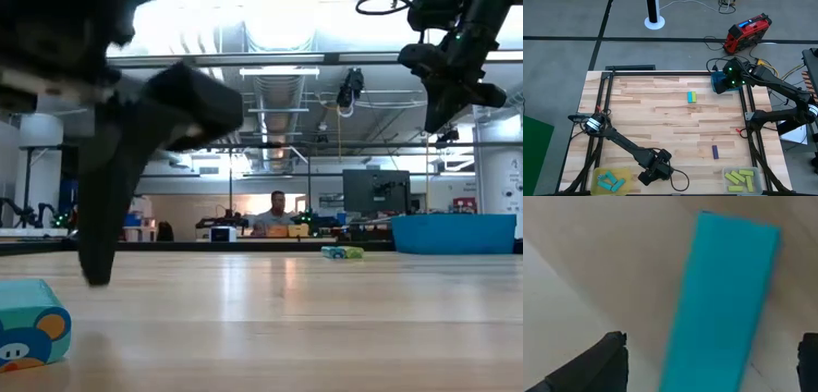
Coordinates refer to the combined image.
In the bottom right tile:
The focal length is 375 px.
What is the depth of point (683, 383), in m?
0.112
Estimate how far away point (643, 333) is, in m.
0.124
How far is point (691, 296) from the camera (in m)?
0.109
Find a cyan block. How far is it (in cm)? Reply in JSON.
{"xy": [719, 332], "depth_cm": 11.0}
